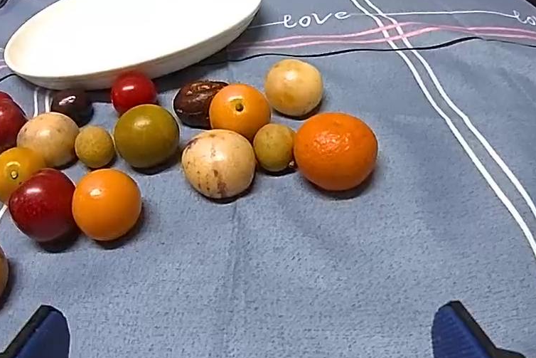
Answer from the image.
Operator: The dark purple fruit @ (74, 104) is not as close as the beige round fruit @ (220, 156) to which side edge of the photo, right or left?
A. right B. left
Robot: A.
Operator: After rotating this photo by 360 degrees, is the dark purple fruit @ (74, 104) to the left or right of the beige round fruit @ (220, 156)?
A. right B. left
Robot: B.
